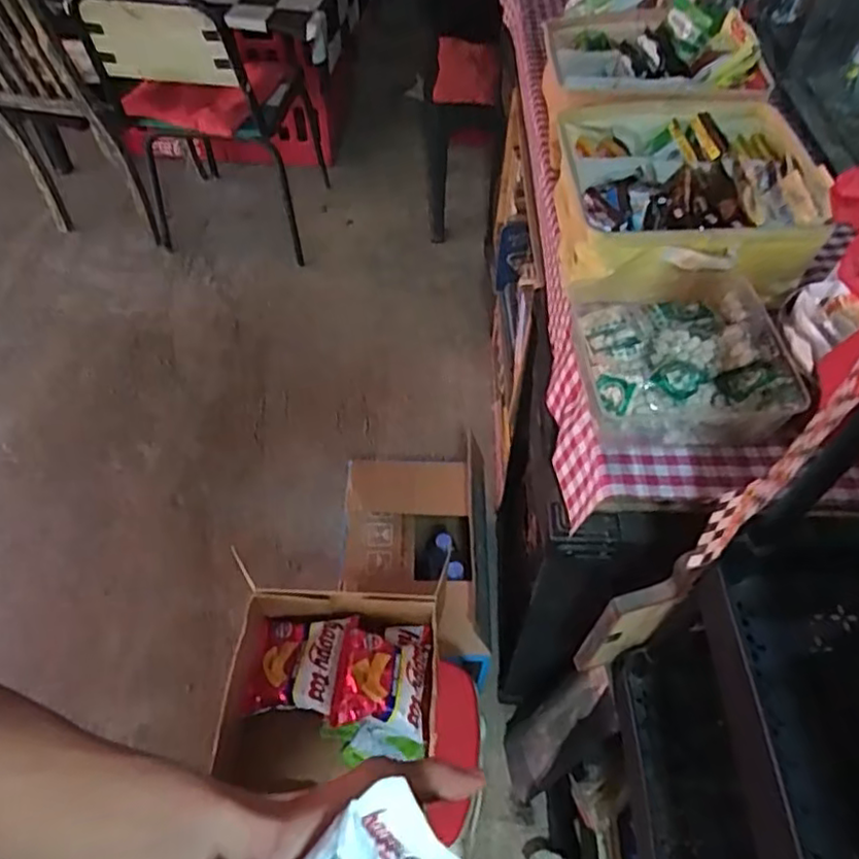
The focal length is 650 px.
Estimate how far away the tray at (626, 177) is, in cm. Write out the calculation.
Edge pixels: (555, 200), (830, 201)
Physical size: about 34.0 cm
Size in pixels = sqrt((830 - 555)^2 + (201 - 200)^2) = 275 px
Depth = focal length * physical size / size in pixels = 650 * 34.0 / 275 = 80.4 cm
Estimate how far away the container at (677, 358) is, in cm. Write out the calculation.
Edge pixels: (578, 361), (795, 363)
Physical size: about 22.8 cm
Size in pixels = sqrt((795 - 578)^2 + (363 - 361)^2) = 217 px
Depth = focal length * physical size / size in pixels = 650 * 22.8 / 217 = 68.3 cm
